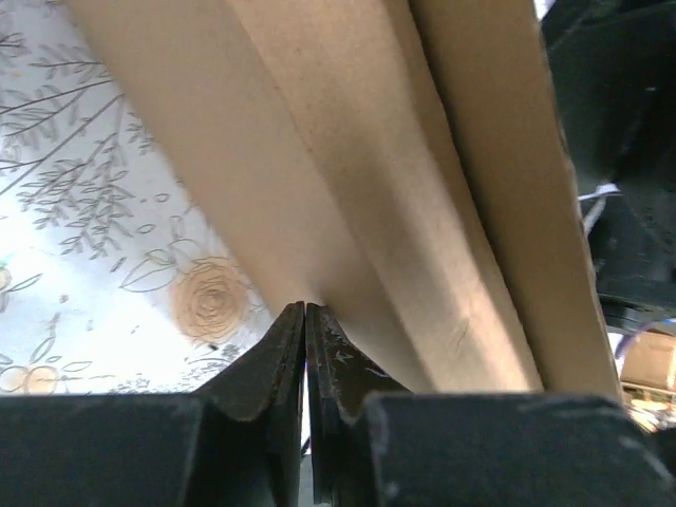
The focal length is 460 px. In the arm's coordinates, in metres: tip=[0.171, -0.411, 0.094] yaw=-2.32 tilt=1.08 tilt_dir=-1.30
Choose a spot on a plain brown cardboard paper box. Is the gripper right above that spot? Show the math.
Plain brown cardboard paper box: at (282, 90)
Where the gripper would land: (307, 315)
Offset right in the picture: about -0.051 m
Offset up in the picture: about 0.050 m
Picture right, in the arm's axes = (cos(yaw), sin(yaw)) = (cos(-2.32), sin(-2.32)) = (-0.681, -0.732)
Picture up, in the arm's axes = (-sin(yaw), cos(yaw)) = (0.732, -0.681)
Move = offset right * picture right + offset up * picture up = -0.051 * (-0.681, -0.732) + 0.050 * (0.732, -0.681) = (0.071, 0.003) m
Goal = tip + move = (0.171, -0.411) + (0.071, 0.003) = (0.242, -0.408) m
Distance to move = sqrt(0.071^2 + 0.003^2) = 0.071 m
Lined up (within 0.02 m)? 0.071 >= 0.02, so no
